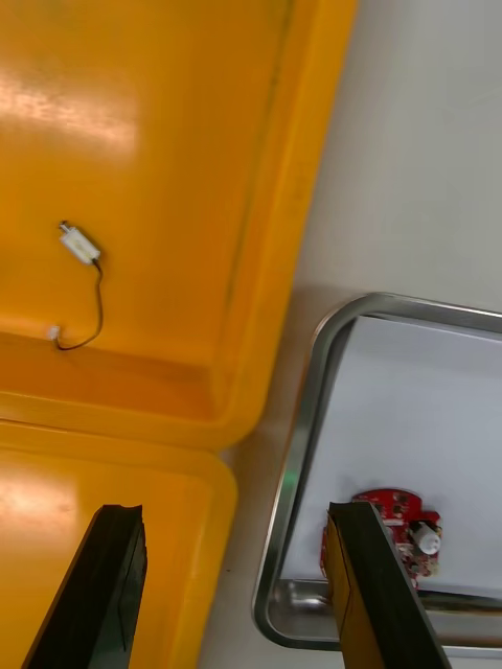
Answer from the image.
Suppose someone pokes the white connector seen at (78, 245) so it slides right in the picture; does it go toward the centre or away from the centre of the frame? toward the centre
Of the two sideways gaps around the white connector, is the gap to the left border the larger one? no
